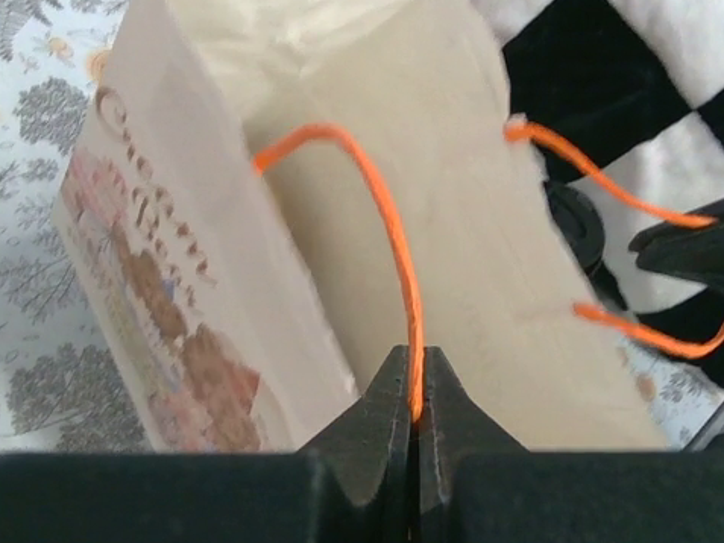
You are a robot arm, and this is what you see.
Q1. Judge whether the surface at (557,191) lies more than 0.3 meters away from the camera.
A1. Yep

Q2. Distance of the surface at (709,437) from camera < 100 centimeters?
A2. Yep

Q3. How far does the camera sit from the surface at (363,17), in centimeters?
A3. 24.6 centimeters

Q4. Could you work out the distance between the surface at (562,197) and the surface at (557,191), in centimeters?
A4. 0.6 centimeters

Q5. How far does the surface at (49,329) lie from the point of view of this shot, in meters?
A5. 0.424 meters

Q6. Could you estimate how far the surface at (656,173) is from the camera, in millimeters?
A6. 544 millimeters

